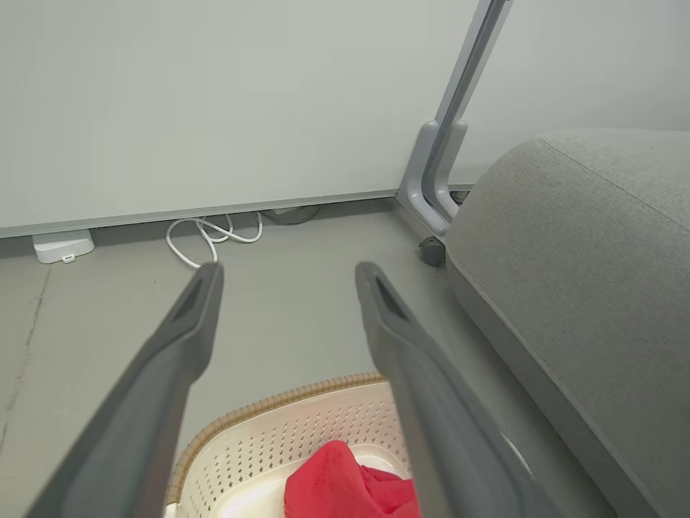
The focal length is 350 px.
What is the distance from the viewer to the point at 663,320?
0.357m

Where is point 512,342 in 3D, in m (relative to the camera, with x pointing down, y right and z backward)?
(0.116, 0.232, -0.522)

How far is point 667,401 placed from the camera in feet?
1.167

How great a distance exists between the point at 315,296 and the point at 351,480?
32.4cm

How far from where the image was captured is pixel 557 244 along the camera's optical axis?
17.50 inches

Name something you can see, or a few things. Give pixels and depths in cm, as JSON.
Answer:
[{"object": "red garment", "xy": [344, 481], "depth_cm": 36.3}, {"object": "sofa", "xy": [594, 238], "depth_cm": 41.0}, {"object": "basket", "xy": [272, 438], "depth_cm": 35.6}]

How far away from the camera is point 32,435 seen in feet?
1.235

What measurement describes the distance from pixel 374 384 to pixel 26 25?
1.896 ft

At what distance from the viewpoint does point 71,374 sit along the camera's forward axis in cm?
43.8

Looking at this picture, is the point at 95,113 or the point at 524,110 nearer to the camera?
the point at 95,113

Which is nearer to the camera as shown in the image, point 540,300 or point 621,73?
point 540,300

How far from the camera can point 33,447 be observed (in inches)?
14.49

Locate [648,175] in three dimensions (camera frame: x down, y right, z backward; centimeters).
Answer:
(-9.2, 33.0, -40.9)

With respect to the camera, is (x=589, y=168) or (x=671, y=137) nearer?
(x=589, y=168)

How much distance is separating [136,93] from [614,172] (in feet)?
2.012

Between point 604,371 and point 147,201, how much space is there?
680mm

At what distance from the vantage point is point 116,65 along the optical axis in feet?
1.383

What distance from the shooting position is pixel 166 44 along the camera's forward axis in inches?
17.01
